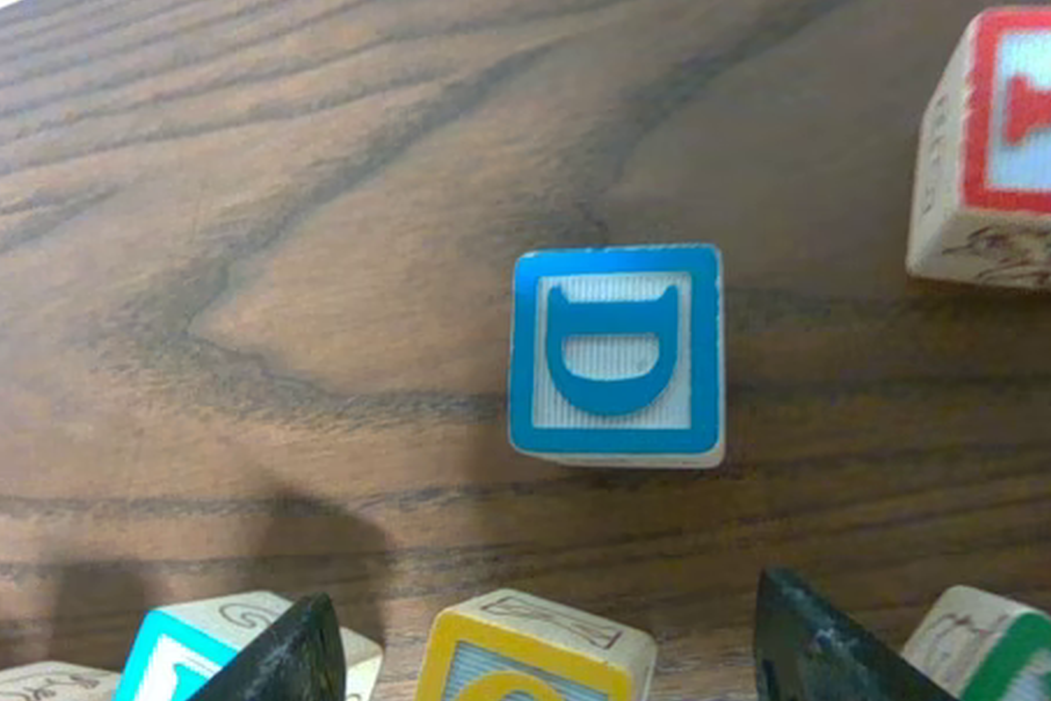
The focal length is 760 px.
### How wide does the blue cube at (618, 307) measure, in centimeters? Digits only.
3.0

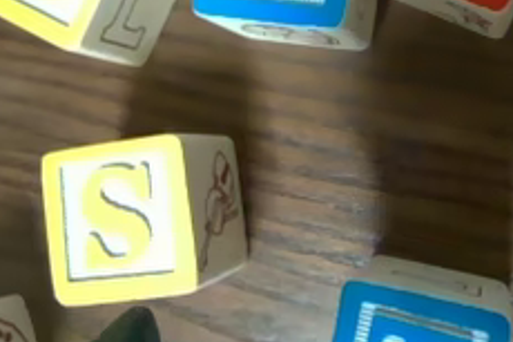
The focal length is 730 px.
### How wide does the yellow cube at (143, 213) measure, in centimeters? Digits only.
4.0

